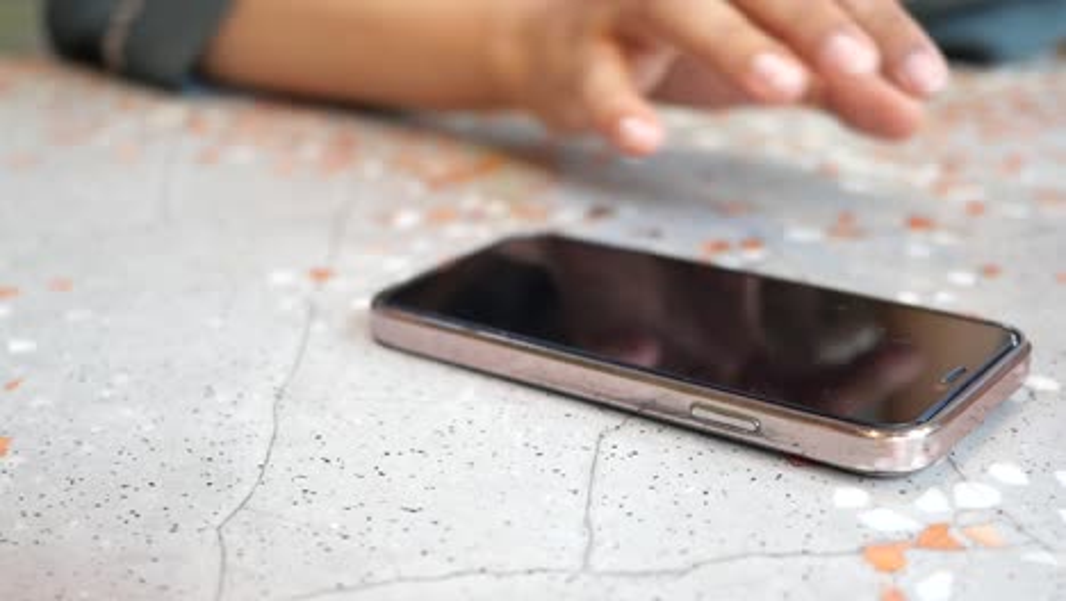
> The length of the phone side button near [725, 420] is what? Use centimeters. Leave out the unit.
1.3
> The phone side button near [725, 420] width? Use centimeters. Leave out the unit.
0.3
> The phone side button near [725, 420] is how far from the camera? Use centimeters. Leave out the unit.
38.0
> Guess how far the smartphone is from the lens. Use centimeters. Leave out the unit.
40.0
